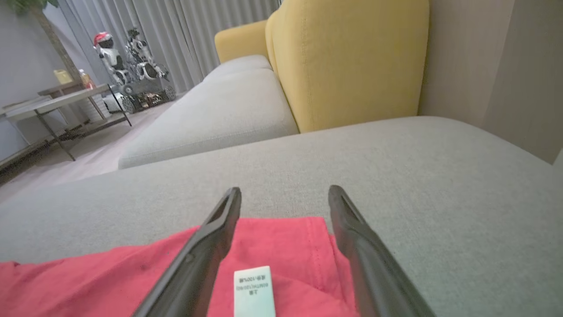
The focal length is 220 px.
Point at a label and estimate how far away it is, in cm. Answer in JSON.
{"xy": [254, 291], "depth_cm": 14.1}
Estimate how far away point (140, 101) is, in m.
2.875
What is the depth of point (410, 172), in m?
0.268
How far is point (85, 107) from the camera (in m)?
2.747
